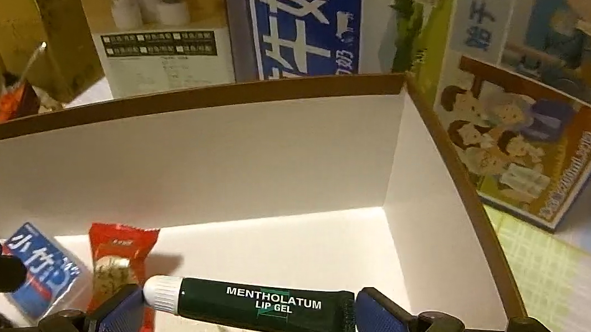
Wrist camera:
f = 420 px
Tell me whether the dark green lip gel tube is left or right of the red snack packet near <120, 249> in the image.
Answer:
right
Would carrying the red snack packet to the dark green lip gel tube move it farther from the camera or closer to the camera?
Answer:
closer
Someone wants to drag the box near <524, 14> to the dark green lip gel tube. Do they drag it right or left in the picture?
Answer:
left
In the camera image, is the box near <524, 14> up or down from the red snack packet?
Answer:
up
Does the dark green lip gel tube measure under 4 cm across?
Answer:
yes
